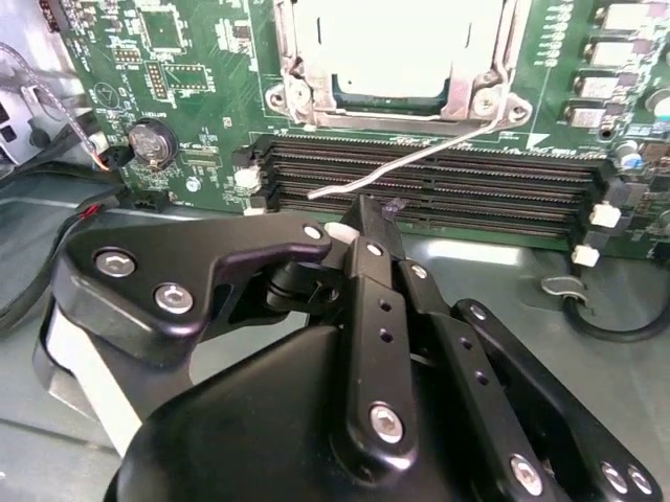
[request] I need to know: is the spot at pixel <512, 397> nearer the camera than the silver cpu cover at <394, 106> is?
[reply] yes
[request] What's the range from the camera to the spot at pixel <648, 199>? Reply in plain English.
[reply] 16.1cm, roughly.
[request] What's the camera's distance to the spot at pixel <180, 116>? Reply in plain English.
[reply] It's roughly 18.9cm from the lens.
[request] I want to know how far the spot at pixel <648, 199> is from the silver cpu cover at <394, 106>. Reply in plain English.
[reply] Roughly 10.7cm in a straight line.
[request] Depth ordering question: the spot at pixel <430, 481> in front of the spot at pixel <52, 132> relative to the camera?
[reply] yes
[request] Check whether the distance from the camera to the spot at pixel <389, 420> is below 4cm.
[reply] no
[request] does the spot at pixel <583, 305> sit further than 6.8cm away from the lens
[reply] yes
[request] Estimate the real-world distance between the spot at pixel <512, 397> and the spot at pixel <430, 481>. Reply in plain English.
[reply] approx 4.3cm
